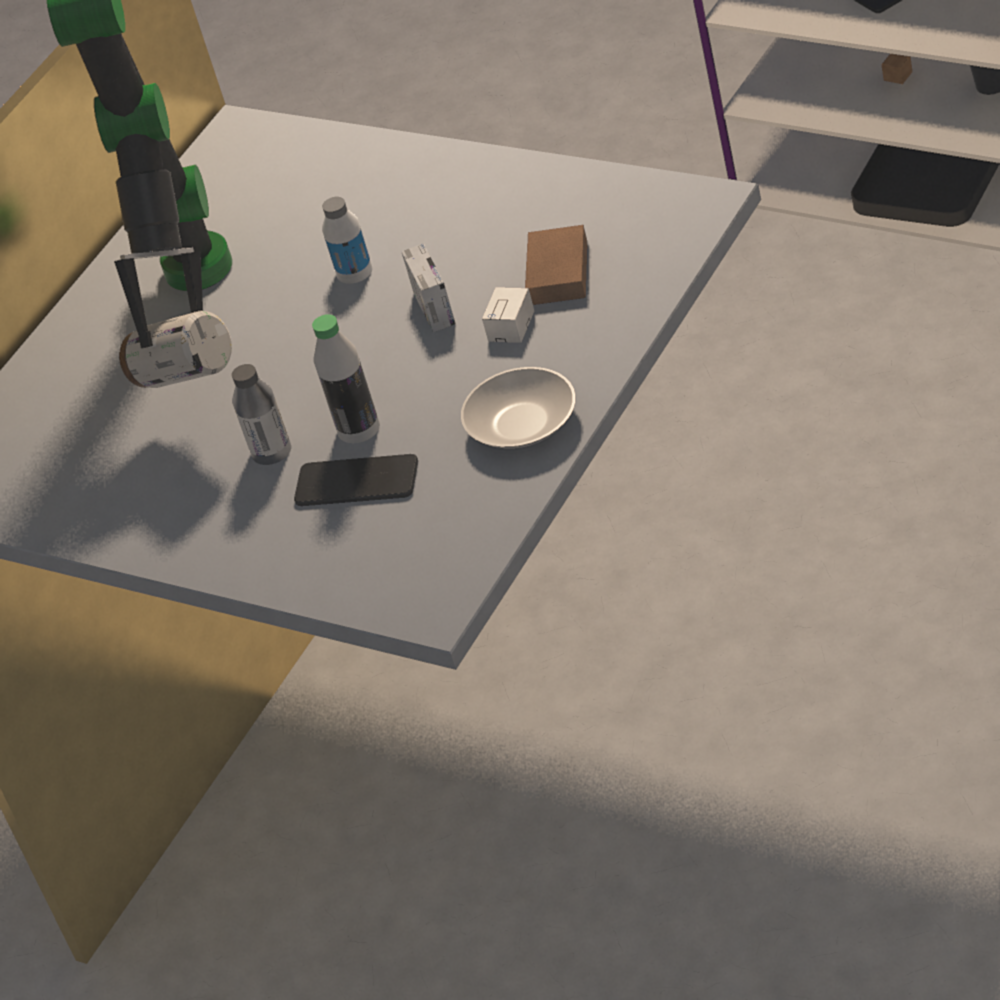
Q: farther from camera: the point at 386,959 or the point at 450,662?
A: the point at 386,959
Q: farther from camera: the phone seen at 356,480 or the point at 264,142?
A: the point at 264,142
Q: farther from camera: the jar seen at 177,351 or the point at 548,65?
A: the point at 548,65
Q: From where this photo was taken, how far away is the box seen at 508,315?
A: 3.66 meters
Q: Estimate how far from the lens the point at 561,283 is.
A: 3.70 meters
